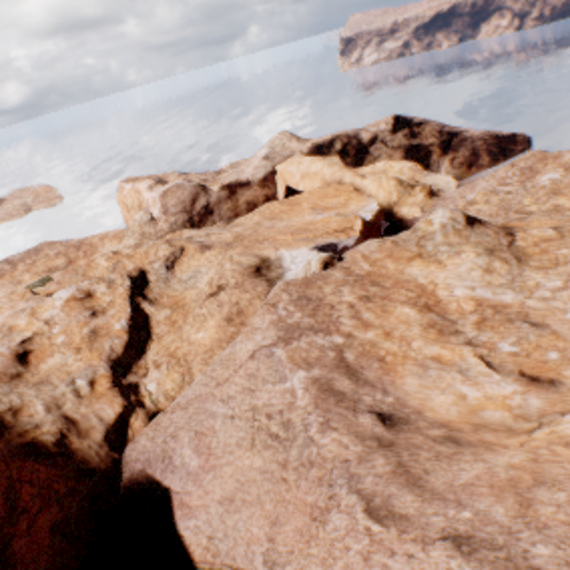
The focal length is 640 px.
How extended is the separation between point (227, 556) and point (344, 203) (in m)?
41.2

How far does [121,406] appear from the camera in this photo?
33.9 m

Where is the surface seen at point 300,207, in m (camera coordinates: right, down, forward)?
(0.91, -7.13, 60.57)

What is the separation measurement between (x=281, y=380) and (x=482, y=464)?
9.30 metres

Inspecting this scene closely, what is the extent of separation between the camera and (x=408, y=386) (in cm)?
2750

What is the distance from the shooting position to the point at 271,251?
4372cm

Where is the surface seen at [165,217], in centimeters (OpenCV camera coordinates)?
(-1396, -760, 7179)

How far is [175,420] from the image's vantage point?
103ft

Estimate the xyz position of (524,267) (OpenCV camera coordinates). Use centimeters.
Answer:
(1243, -92, 3740)

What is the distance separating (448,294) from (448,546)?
739 inches

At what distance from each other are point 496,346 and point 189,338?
57.2 ft

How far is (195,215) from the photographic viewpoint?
72.5 meters

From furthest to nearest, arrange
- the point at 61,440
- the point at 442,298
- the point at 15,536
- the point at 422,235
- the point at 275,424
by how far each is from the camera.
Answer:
the point at 422,235, the point at 442,298, the point at 61,440, the point at 275,424, the point at 15,536

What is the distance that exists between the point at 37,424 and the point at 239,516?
41.4ft

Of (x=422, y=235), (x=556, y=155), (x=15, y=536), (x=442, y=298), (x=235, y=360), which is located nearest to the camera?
(x=15, y=536)

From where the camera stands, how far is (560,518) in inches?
754

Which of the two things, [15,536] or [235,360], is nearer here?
[15,536]

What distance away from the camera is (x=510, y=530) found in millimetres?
19012

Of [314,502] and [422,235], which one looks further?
[422,235]

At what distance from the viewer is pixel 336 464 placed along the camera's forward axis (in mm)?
23038

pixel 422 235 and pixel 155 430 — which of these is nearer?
pixel 155 430

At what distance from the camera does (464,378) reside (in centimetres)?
2789

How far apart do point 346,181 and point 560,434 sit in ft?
156
